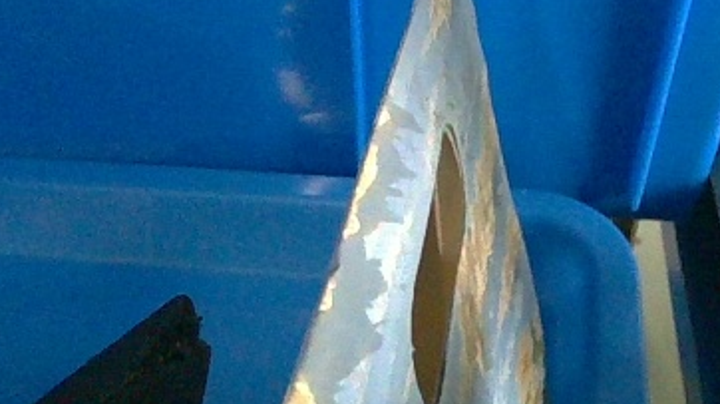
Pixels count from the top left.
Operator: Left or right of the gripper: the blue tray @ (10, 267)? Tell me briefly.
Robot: That's left.
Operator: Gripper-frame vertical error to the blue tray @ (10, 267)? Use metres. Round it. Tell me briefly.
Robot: It's 0.11 meters down.
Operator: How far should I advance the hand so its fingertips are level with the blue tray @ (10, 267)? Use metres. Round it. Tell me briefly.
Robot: Looks like 0.15 meters.
